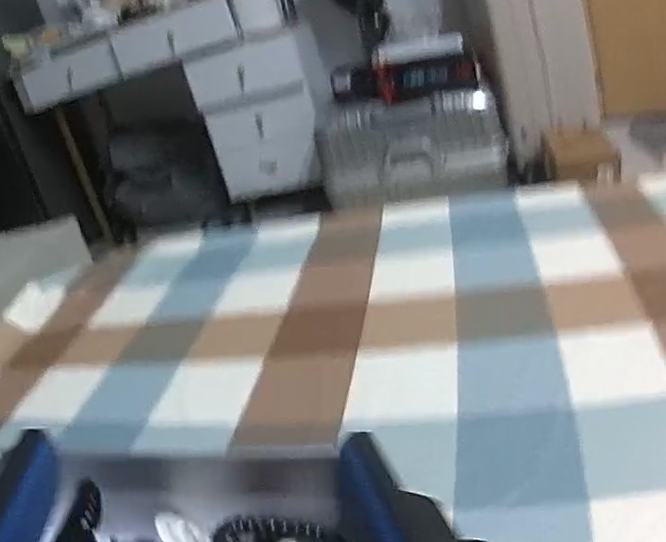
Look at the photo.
<question>From where this photo was taken, how far away is the spot at (447,301) in inches?</question>
<answer>15.4 inches.</answer>
<question>The spot at (105,243) is how far from the spot at (103,128) in inches?</question>
<answer>17.7 inches.</answer>
<question>What is the direct line distance between the spot at (331,230) and the spot at (447,301) in inches?</question>
<answer>7.0 inches.</answer>
<question>From where this photo was taken, how far away is the spot at (105,243) in inches?</question>
<answer>80.3 inches.</answer>
<question>Which one is farther, camera-wise: the spot at (103,128) or the spot at (251,10)?</question>
<answer>The spot at (103,128).</answer>
<question>Given the spot at (331,230) and the spot at (363,524), return the one closer to the camera.</question>
<answer>The spot at (363,524).</answer>
<question>Compute the norm of the vector from the spot at (251,10) to the spot at (363,524). In inches, please.</question>
<answer>64.1 inches.</answer>
